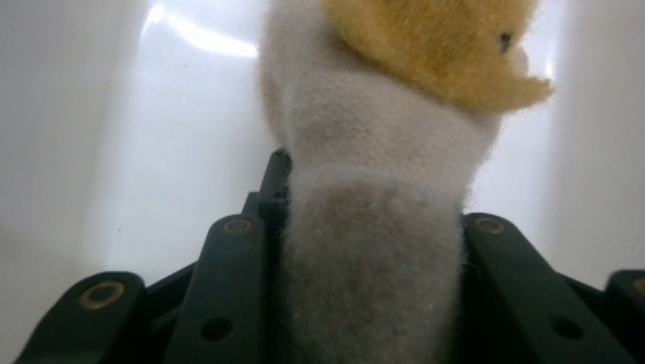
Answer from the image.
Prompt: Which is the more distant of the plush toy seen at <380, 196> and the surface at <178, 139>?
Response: The surface at <178, 139>.

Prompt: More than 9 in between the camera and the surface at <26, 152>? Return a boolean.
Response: False

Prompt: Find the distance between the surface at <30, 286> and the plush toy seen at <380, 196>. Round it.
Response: About 13 cm.

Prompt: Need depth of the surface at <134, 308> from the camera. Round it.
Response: About 6 cm.

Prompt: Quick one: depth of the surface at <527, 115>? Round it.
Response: About 15 cm.

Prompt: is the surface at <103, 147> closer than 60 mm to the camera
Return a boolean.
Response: False

